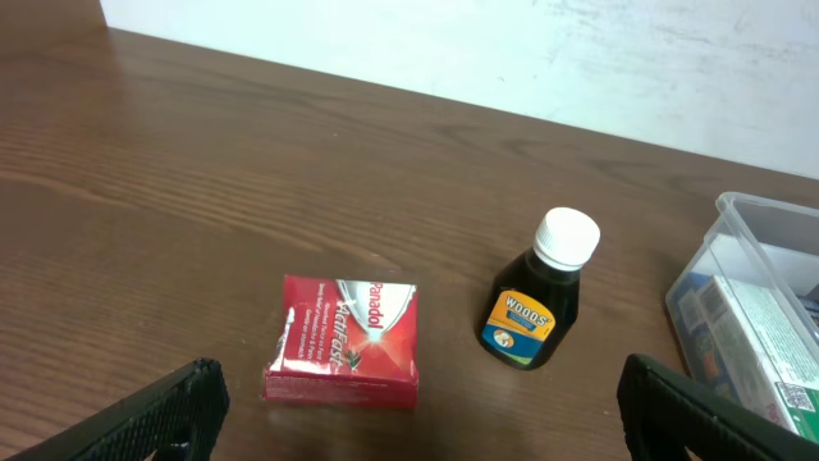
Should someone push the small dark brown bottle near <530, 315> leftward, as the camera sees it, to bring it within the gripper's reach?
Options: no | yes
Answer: yes
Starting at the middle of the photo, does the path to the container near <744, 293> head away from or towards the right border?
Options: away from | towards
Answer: towards
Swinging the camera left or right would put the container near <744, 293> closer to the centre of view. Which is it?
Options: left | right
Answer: right
